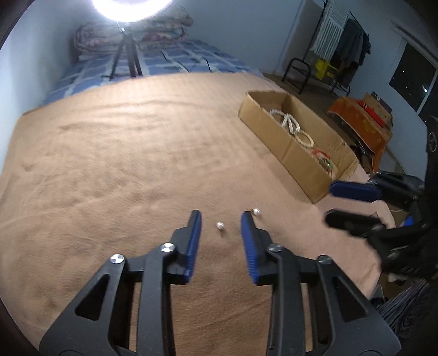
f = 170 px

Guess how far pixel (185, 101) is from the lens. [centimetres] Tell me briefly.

The distance between the lens and pixel (185, 101) is 37.4 centimeters.

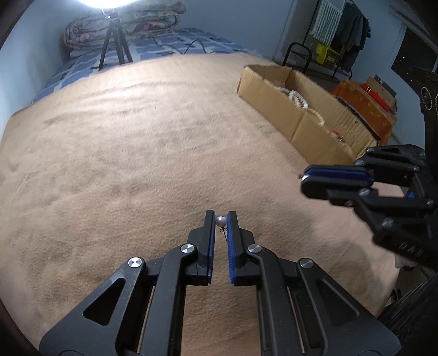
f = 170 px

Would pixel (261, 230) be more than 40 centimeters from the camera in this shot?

no

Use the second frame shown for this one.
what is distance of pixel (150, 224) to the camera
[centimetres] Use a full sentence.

Judging by eye, pixel (150, 224) is 15.1 centimeters from the camera.

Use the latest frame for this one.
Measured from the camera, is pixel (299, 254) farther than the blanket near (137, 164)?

no

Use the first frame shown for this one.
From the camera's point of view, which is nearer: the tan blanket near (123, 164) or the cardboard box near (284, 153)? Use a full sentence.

Between the tan blanket near (123, 164) and the cardboard box near (284, 153), the lens is nearest to the tan blanket.

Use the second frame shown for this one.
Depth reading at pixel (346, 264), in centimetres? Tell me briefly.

Pixel (346, 264) lies at roughly 14.8 centimeters from the camera.

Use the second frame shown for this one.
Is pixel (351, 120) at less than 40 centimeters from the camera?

yes

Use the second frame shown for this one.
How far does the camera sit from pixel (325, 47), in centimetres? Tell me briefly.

The depth at pixel (325, 47) is 133.5 centimeters.

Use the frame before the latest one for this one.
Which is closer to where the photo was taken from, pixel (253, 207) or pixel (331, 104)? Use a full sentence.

In the depth comparison of pixel (253, 207) and pixel (331, 104), the closer one is pixel (253, 207).

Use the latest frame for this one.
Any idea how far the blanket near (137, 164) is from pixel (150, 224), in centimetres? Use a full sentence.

In the real scene, the blanket near (137, 164) and pixel (150, 224) are separated by 7.6 centimeters, point to point.

